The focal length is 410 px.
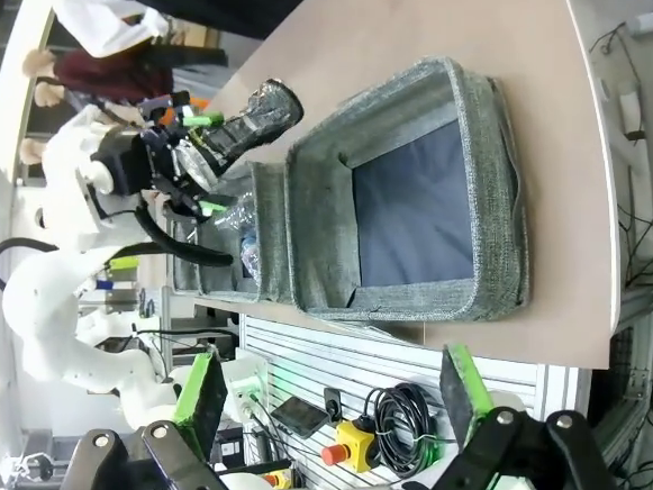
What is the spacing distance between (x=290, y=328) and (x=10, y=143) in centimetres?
555.3

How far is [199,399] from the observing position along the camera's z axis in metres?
0.124

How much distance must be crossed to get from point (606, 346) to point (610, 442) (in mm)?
450

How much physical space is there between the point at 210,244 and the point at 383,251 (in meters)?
0.461

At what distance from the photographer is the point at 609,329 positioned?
262 mm

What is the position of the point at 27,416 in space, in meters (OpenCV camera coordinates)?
(-4.145, 2.373, 4.196)

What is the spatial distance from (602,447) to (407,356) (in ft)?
1.262

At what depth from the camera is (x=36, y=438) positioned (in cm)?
421.6

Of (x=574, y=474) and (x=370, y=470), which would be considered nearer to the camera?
(x=574, y=474)

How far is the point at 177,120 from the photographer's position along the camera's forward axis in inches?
15.15

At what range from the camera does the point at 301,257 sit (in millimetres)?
524

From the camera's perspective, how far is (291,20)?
0.721 metres

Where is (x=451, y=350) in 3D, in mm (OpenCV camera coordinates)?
(47, 39, 144)

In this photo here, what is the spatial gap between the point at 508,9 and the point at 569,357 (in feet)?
1.098

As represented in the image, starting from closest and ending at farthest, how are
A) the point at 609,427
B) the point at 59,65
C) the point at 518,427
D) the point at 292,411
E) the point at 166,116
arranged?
the point at 518,427 < the point at 166,116 < the point at 609,427 < the point at 292,411 < the point at 59,65

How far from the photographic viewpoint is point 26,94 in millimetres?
4245

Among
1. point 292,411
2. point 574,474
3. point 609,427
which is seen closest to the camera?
point 574,474

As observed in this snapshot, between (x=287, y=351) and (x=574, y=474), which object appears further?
(x=287, y=351)

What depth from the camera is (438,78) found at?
34.0 cm

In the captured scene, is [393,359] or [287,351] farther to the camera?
[287,351]

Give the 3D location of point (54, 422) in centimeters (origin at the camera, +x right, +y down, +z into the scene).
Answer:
(-379.0, 246.6, 439.7)

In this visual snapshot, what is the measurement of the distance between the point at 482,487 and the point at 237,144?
1.265 ft

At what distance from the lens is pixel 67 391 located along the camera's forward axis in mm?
4502
